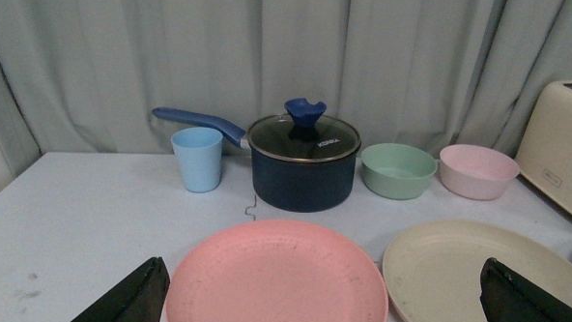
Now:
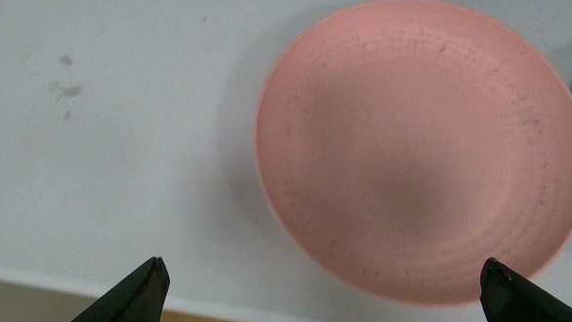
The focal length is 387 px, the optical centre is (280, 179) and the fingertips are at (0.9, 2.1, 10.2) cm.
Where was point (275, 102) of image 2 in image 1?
[182, 282]
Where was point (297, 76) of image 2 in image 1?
[199, 269]
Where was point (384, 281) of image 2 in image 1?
out of view
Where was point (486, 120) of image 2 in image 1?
[327, 282]
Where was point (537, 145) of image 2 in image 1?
[361, 291]
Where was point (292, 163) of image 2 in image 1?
[193, 320]
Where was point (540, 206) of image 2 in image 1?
out of view
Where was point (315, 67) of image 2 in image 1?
[212, 263]
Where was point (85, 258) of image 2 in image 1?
out of view
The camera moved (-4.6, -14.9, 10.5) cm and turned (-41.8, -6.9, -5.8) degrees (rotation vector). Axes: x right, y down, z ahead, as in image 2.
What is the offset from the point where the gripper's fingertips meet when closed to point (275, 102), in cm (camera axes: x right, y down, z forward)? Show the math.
Same point in image 1: (182, 282)
Lens distortion: small
With the camera's turn undone = (182, 282) rotated by (41.8, 6.9, 5.8) degrees = (231, -25)
Disparity in y = -25 - 102 = -127 px
Pixels from centre = -25 - 179 = -204 px
Depth = (focal length · move down - pixels from centre · move ahead) / disparity = (387 · (-14.9) - (-204) · 10.5) / (-127) = (-5766.3 - (-2142)) / (-127) = -3624.3 / (-127) = 28.5 cm
Right of the camera = (x - centre x) · depth / focal length = (275 - 280) · 28.5 / 387 = -0.4 cm
Down from the camera = (y - centre y) · depth / focal length = (102 - 179) · 28.5 / 387 = -5.7 cm
From the fingertips = (right, down, depth) - fingertips = (-0.4, -5.7, 28.5) - (0.9, 2.1, 10.2) = (-1.3, -7.8, 18.3) cm
Between the fingers? no
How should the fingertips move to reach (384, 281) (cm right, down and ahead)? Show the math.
Same point in image 1: out of view, so can't triangulate
Estimated depth ≈ 24.9 cm
Right of the camera = (x - centre x) · depth / focal length = (384 - 280) · 24.9 / 387 = 6.7 cm
Down from the camera = (y - centre y) · depth / focal length = (281 - 179) · 24.9 / 387 = 6.6 cm
From the fingertips = (right, down, depth) - fingertips = (6.7, 6.6, 24.9) - (0.9, 2.1, 10.2) = (5.8, 4.5, 14.7) cm
Between the fingers? no
